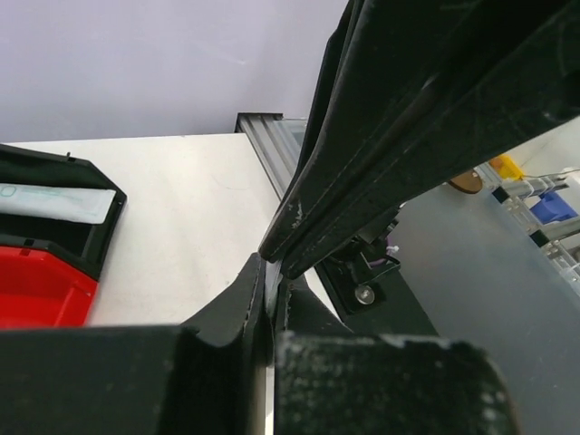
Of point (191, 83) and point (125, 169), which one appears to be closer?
point (125, 169)

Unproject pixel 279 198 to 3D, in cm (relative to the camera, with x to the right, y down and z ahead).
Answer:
(-1.3, -3.5, 56.4)

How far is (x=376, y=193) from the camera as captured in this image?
0.079 m

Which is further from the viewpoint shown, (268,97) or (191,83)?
(268,97)

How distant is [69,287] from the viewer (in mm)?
344

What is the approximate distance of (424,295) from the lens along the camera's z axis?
54.2 cm

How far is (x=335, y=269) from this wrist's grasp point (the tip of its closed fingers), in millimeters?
367

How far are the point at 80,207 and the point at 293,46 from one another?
0.404 meters

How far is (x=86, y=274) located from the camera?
35.5cm

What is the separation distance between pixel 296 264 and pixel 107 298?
0.360 metres

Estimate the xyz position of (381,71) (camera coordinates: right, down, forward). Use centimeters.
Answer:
(1.7, -2.7, 6.3)

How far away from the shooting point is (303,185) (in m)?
0.085

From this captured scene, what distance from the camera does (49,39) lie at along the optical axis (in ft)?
1.392

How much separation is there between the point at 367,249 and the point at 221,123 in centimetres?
34.1

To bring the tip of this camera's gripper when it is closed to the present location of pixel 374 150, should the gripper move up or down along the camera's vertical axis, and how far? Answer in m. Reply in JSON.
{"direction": "up", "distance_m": 0.032}

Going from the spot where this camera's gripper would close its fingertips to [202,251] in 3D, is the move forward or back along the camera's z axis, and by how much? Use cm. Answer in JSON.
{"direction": "forward", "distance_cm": 31.4}

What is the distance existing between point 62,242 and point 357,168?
423 millimetres

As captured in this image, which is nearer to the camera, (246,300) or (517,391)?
(246,300)

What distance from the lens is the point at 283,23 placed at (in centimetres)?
53.5

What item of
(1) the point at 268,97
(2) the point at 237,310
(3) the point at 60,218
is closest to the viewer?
(2) the point at 237,310

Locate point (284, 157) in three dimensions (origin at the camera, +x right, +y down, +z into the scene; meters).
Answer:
(-0.007, -0.112, 0.626)

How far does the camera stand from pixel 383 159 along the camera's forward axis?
7.4cm

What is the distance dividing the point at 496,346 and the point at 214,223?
1.485 ft

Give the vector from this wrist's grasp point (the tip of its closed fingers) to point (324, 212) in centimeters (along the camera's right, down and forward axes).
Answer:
(1.4, -1.9, -6.1)

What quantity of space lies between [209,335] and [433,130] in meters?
0.057

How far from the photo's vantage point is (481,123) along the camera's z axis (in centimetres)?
6.3

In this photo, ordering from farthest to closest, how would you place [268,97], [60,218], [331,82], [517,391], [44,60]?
[268,97] > [517,391] > [44,60] > [60,218] > [331,82]
